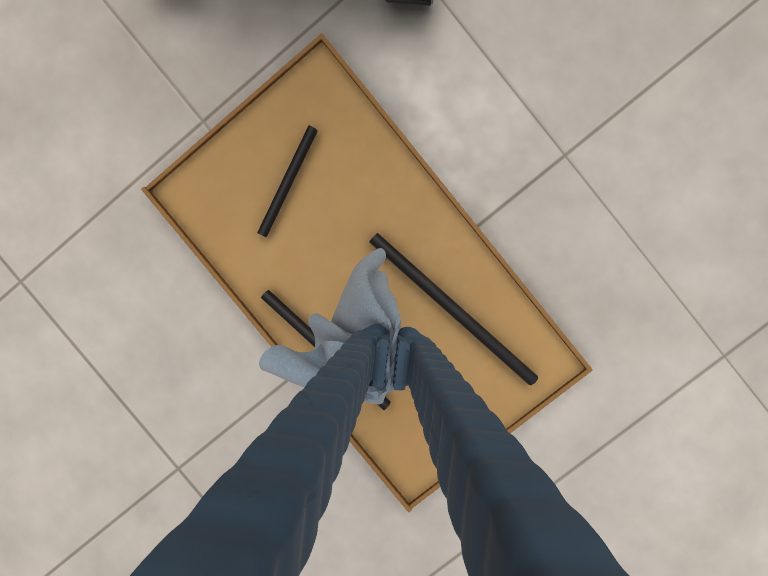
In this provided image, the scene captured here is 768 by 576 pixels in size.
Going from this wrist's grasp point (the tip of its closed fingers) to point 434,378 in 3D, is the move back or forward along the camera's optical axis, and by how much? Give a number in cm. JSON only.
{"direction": "back", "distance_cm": 10.9}

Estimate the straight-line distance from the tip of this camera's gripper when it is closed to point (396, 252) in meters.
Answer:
0.299

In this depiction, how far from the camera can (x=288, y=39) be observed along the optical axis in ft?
1.983

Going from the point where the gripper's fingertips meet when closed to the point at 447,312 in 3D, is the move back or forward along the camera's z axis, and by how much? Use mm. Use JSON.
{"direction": "forward", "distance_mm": 287}

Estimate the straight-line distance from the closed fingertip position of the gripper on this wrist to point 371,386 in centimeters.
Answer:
3.6

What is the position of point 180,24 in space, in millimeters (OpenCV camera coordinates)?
(-356, -461, 608)

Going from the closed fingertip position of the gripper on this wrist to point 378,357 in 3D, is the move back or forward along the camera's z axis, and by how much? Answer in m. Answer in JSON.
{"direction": "back", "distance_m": 0.034}

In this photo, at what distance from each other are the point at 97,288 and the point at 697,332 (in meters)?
1.076

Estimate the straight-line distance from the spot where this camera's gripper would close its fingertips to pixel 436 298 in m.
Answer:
0.292

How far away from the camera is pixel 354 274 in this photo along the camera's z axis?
1.202 ft

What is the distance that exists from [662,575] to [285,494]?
2.955ft

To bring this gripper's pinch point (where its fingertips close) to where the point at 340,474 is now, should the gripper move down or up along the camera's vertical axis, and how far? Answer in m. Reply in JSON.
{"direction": "down", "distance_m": 0.287}

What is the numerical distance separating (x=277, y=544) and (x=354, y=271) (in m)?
0.313

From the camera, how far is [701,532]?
627mm

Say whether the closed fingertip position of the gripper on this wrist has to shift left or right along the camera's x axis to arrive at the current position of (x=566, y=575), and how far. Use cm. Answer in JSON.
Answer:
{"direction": "right", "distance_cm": 2.9}

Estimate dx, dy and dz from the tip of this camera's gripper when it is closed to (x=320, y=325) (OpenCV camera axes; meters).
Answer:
(-0.077, -0.015, 0.093)

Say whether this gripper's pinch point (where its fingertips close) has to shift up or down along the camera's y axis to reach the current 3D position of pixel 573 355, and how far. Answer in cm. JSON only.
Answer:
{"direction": "down", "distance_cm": 5.8}

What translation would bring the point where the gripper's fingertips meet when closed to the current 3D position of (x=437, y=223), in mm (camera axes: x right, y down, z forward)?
(84, -166, 291)

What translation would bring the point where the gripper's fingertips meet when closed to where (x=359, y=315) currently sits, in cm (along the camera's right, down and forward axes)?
(-2.9, -3.2, 2.4)

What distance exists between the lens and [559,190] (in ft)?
1.982
